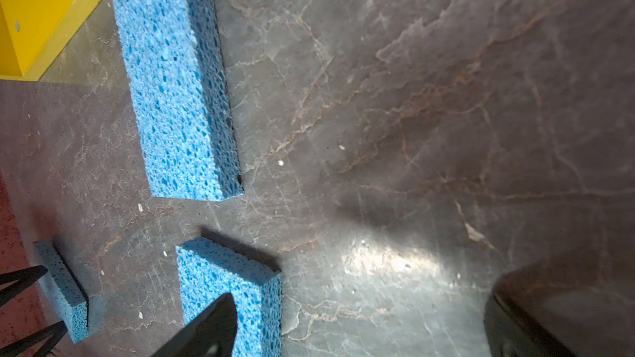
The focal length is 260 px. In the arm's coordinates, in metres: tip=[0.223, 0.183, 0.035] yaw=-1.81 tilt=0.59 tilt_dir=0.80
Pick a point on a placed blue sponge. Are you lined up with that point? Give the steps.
Placed blue sponge: at (59, 285)
Spot straight below the gripper: (381, 273)
Error right in the image ~ -0.422 m
Error up in the image ~ -0.131 m
Image right, in the arm's axes = (cos(yaw), sin(yaw)) = (cos(-1.81), sin(-1.81)) = (-0.237, -0.972)
Image up, in the arm's axes = (-sin(yaw), cos(yaw)) = (0.972, -0.237)
Move = error right * image right + error up * image up = -0.422 * (-0.237, -0.972) + (-0.131) * (0.972, -0.237) = (-0.027, 0.441) m
New position = tip + move = (0.223, 0.183) + (-0.027, 0.441) = (0.196, 0.624) m
Distance to move = sqrt((-0.027)**2 + 0.441**2) = 0.442 m
Lined up (within 0.02 m)? 0.442 >= 0.02, so no
